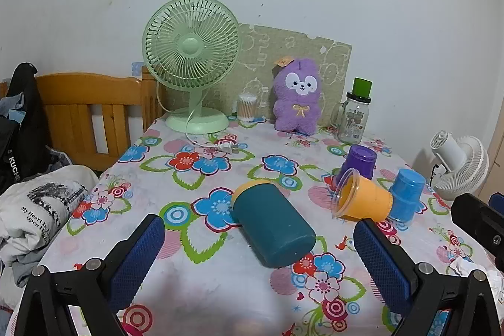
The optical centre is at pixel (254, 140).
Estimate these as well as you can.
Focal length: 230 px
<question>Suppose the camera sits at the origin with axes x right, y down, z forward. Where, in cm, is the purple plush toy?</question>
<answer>10.9, -17.0, 60.2</answer>
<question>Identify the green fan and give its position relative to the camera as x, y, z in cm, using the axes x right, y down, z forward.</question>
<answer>-13.5, -22.3, 40.7</answer>
